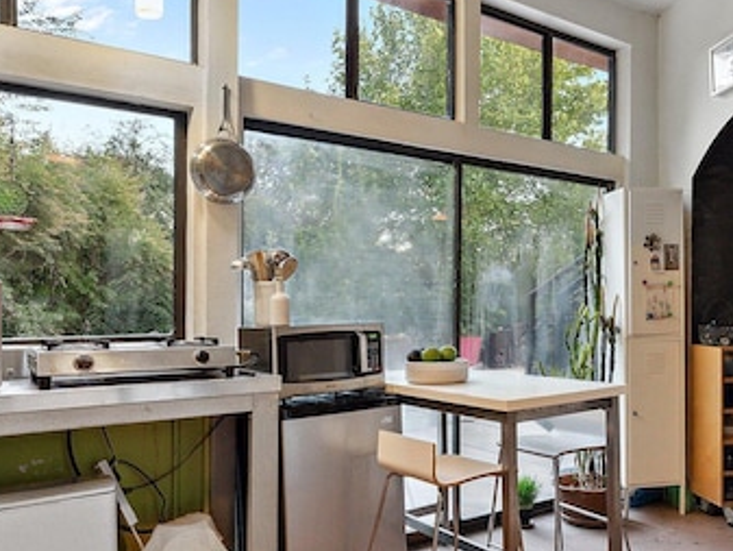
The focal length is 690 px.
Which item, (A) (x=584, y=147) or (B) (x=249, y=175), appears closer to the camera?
(B) (x=249, y=175)

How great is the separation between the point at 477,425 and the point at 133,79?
94.9 inches

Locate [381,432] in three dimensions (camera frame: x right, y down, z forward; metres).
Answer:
(0.07, 0.60, 2.61)

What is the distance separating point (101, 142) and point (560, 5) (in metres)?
2.74

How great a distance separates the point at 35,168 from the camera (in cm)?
293

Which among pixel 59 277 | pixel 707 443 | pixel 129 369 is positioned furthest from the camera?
pixel 707 443

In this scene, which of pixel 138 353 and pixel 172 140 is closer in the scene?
pixel 138 353

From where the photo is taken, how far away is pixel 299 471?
2.62 metres

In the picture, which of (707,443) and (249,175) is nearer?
(249,175)

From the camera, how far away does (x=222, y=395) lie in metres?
2.45

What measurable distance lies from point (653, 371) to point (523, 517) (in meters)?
1.20

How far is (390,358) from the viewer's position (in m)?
3.68

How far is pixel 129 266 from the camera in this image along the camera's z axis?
3.06 metres

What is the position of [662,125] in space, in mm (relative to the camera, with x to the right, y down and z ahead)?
(2005, -1015, 4477)

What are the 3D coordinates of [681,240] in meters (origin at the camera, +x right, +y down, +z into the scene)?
(1.97, -0.22, 4.07)

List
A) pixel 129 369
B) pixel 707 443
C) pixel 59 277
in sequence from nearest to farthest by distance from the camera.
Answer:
1. pixel 129 369
2. pixel 59 277
3. pixel 707 443

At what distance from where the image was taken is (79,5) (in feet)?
9.95

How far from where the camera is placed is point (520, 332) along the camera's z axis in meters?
4.20

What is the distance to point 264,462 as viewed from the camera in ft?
8.39

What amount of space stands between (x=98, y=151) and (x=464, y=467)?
1.94 meters

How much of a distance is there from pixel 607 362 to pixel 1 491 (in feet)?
10.5

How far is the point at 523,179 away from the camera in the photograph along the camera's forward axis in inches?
166

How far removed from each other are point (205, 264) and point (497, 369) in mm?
1871
